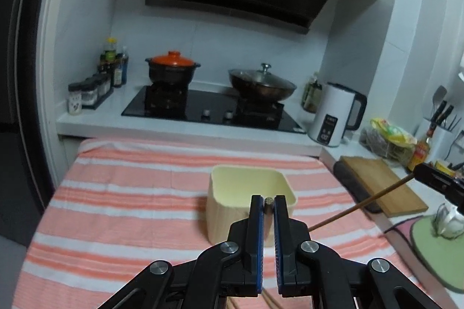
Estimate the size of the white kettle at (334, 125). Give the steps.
Actual span ≈ 24.2 cm
Edge pixels: (327, 145), (349, 88)
Span in the image = sqrt((349 - 327)^2 + (145 - 88)^2) = 61 px
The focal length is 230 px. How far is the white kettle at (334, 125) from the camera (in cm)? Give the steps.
Distance from the camera = focal length * actual span / span in the image = 230 * 24.2 / 61 = 91.2 cm
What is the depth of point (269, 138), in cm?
83.6
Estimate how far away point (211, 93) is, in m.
1.157
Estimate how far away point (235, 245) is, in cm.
7.8
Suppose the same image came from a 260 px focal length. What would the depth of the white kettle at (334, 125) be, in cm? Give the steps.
Distance from the camera = focal length * actual span / span in the image = 260 * 24.2 / 61 = 103.1 cm
